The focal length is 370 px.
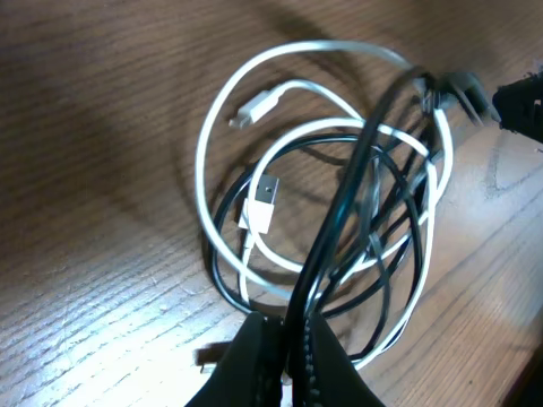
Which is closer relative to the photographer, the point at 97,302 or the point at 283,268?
the point at 97,302

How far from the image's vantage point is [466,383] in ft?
0.854

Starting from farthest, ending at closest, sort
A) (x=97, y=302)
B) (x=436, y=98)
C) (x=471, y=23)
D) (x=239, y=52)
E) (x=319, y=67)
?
1. (x=471, y=23)
2. (x=436, y=98)
3. (x=319, y=67)
4. (x=239, y=52)
5. (x=97, y=302)

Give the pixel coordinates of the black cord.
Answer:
[336,215]

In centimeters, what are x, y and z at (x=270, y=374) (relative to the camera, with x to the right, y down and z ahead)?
(0.0, 3.7, 7.8)

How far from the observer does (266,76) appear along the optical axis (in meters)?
0.176

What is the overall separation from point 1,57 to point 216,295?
0.118 meters

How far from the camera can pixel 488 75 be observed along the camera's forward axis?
269 mm

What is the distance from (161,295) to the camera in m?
0.153

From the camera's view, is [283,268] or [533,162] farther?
[533,162]

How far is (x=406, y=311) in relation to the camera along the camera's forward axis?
0.219m

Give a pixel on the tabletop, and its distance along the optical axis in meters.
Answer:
(48, 158), 0.133 meters

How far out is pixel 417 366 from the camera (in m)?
0.233

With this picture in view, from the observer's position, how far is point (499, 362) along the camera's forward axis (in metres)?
0.283

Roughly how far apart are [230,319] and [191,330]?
18mm

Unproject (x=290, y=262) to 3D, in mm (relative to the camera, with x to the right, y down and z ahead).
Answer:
(9, 29, 179)

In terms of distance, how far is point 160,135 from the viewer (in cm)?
15.2

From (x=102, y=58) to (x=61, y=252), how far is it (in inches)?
2.91

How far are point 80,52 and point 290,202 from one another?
10.7 centimetres
